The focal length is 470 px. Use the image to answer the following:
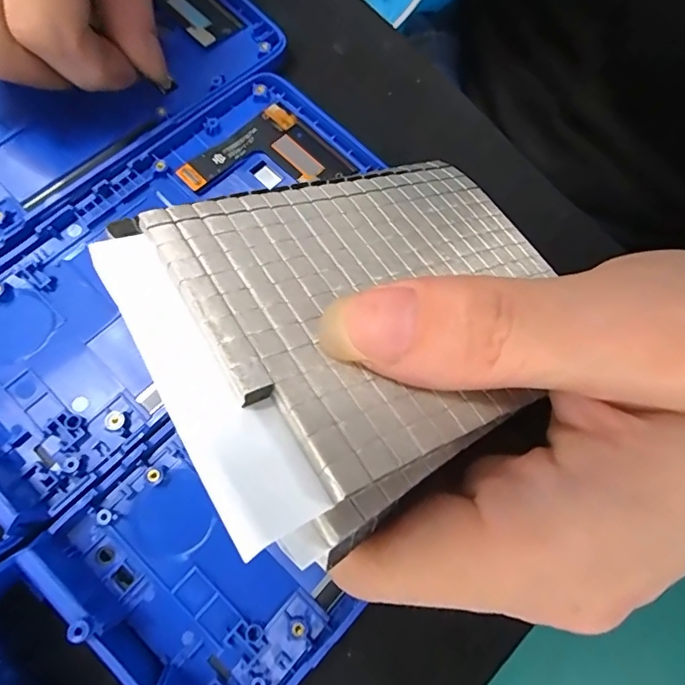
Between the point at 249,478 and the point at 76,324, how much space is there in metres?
0.110

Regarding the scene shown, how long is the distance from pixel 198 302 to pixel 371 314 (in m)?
0.035

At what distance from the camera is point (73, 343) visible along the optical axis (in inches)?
6.13

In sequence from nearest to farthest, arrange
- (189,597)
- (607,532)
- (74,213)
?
(607,532) < (189,597) < (74,213)

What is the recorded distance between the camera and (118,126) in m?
0.183

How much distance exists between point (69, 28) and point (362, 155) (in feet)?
0.334

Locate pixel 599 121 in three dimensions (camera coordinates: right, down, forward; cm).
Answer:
(14.1, -12.2, 26.1)

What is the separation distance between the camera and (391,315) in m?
0.093

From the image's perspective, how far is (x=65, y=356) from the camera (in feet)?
0.505

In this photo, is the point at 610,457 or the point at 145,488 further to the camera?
the point at 145,488

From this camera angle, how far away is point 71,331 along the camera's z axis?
15.7 centimetres

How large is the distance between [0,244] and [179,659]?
0.145 meters

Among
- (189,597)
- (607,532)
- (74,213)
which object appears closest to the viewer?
(607,532)

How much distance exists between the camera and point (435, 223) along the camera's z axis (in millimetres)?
137

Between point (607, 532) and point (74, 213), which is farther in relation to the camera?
point (74, 213)

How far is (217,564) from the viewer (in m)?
0.140

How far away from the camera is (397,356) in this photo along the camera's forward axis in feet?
0.298

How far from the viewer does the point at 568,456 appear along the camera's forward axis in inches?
3.39

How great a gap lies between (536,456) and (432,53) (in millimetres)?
329

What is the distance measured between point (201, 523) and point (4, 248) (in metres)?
0.115

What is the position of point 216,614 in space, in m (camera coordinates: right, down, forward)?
(-0.036, 0.077, 0.135)

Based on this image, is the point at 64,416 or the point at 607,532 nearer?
the point at 607,532

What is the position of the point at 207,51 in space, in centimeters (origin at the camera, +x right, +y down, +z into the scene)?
(-5.5, -11.8, 19.2)
